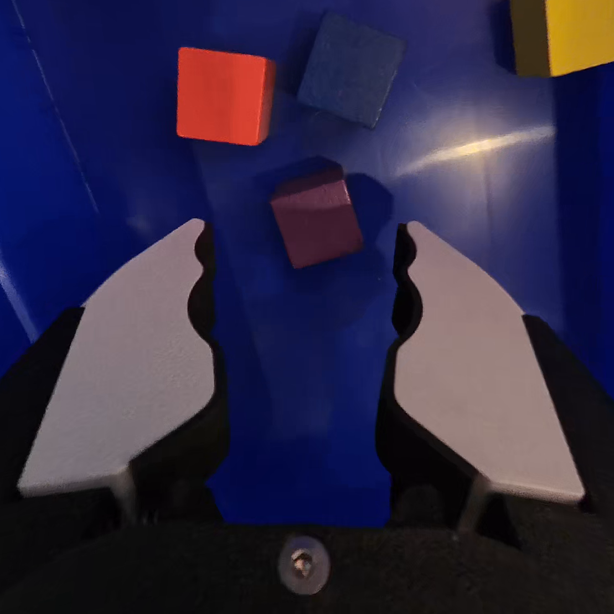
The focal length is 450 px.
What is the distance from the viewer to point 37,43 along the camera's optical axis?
14.1 cm

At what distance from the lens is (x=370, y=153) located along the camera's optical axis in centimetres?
15.3

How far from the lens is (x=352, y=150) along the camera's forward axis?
0.153m

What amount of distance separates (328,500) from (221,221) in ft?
0.482

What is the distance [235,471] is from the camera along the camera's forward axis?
228mm

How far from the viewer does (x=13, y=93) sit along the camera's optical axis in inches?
5.25

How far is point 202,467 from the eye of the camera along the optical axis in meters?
0.077

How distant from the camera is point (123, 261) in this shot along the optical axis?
17.8cm

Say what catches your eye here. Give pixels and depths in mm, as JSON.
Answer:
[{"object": "dark blue cube", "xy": [349, 70], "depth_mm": 118}, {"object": "orange-red cube", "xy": [223, 95], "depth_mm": 123}, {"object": "yellow cube", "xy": [580, 14], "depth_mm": 108}, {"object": "purple cube", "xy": [315, 219], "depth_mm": 139}]

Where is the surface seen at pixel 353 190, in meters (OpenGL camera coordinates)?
(0.017, 0.044, -0.160)

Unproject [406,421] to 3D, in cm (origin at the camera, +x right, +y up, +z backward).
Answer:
(1.6, -1.7, -7.3)

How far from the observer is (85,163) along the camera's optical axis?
15.9cm
